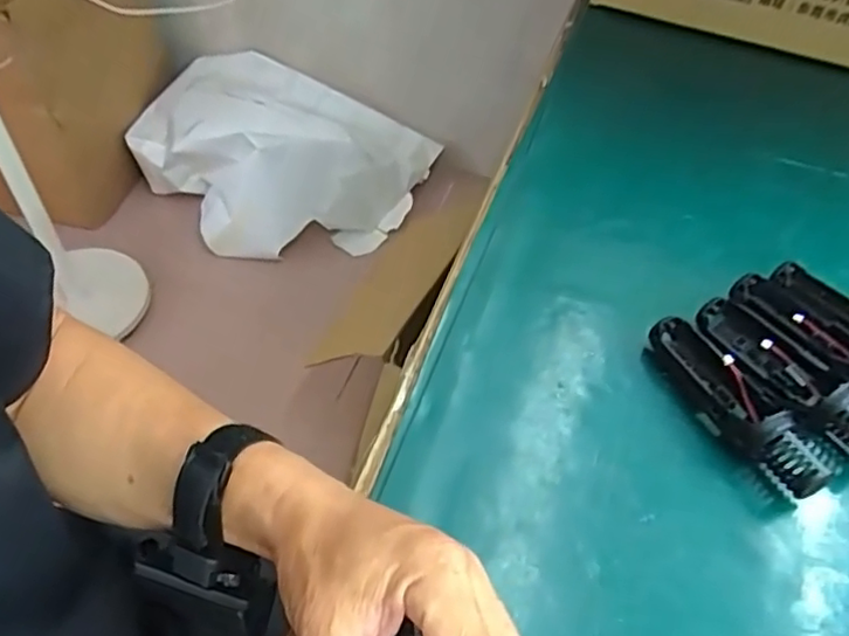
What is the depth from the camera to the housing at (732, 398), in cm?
38.7
